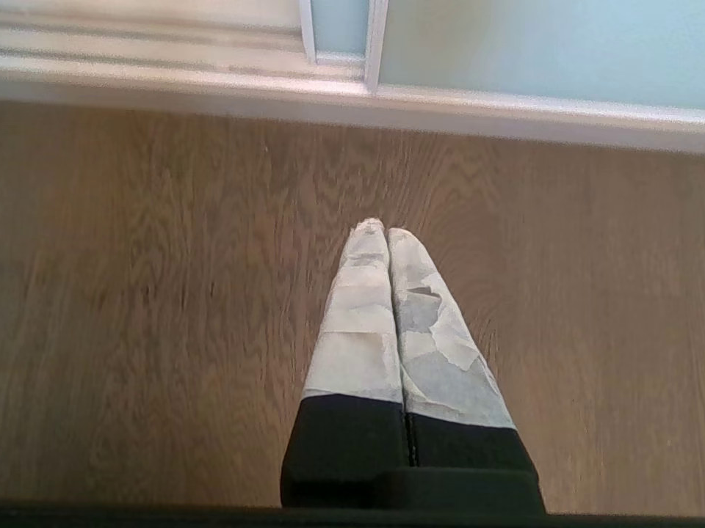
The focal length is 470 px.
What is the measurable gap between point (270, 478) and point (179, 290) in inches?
11.21

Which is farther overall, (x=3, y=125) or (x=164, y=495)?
(x=3, y=125)

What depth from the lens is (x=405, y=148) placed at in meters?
0.71

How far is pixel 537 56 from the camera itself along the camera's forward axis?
0.56 metres

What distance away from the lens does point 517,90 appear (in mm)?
625

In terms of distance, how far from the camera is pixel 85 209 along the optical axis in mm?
677

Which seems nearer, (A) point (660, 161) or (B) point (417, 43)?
(B) point (417, 43)

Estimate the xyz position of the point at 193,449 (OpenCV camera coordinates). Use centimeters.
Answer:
(-21.1, 24.8, 62.0)

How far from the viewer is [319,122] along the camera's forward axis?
715 millimetres

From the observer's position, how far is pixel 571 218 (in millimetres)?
704

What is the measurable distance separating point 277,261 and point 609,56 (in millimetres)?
484

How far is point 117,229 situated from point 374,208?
37.2 cm

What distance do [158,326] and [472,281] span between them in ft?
1.47

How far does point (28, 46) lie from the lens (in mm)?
644

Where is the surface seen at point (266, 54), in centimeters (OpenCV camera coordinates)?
(-11.9, -29.2, 65.4)

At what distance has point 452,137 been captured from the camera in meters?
0.72

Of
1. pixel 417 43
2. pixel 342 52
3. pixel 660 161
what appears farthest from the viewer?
pixel 660 161

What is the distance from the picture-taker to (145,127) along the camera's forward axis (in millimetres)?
705

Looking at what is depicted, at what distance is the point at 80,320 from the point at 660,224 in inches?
33.54

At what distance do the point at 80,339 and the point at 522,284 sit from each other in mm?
627

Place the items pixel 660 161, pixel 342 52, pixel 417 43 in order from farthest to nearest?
1. pixel 660 161
2. pixel 342 52
3. pixel 417 43

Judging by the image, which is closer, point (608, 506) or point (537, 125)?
point (608, 506)

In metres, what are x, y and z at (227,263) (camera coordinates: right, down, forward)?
(-0.178, 0.000, 0.670)
